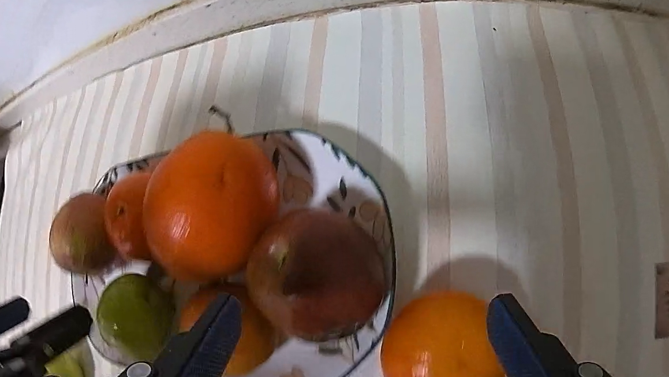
**Question:** If you walked around to the far side and faced the camera, would the green fruit near x=135, y=310 be on your left or right relative to the orange near x=440, y=365?
Options: left | right
**Answer:** right

**Question:** Imagine a barrier running down the left edge of the frame. Which would be nearer to it sideways, the brown apple or the orange near x=440, y=365?
Options: the brown apple | the orange
**Answer:** the brown apple

**Question:** Consider two statements: the brown apple is to the right of the green fruit near x=135, y=310, and the brown apple is to the left of the green fruit near x=135, y=310. Which statement holds, the first claim or the second claim?
Options: the first claim | the second claim
**Answer:** the first claim

